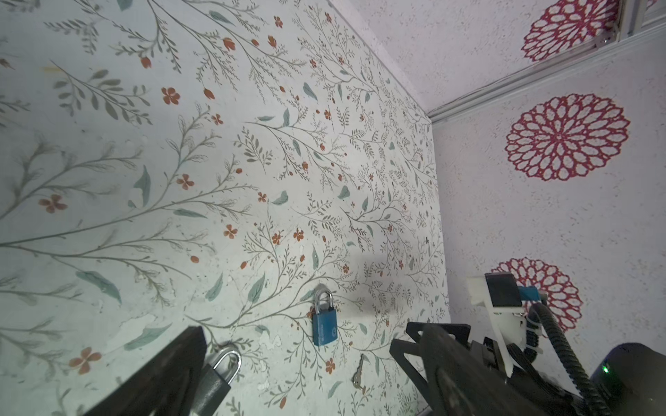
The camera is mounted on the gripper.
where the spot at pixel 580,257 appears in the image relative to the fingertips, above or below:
above
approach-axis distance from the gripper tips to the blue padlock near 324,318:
14.5cm
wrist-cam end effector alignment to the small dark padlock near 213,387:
8.4cm to the left, 13.4cm down
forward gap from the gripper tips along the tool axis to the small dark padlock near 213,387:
5.3cm
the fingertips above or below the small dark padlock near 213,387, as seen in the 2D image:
above
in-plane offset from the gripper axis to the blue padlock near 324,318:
1.7cm to the right, 16.8cm down
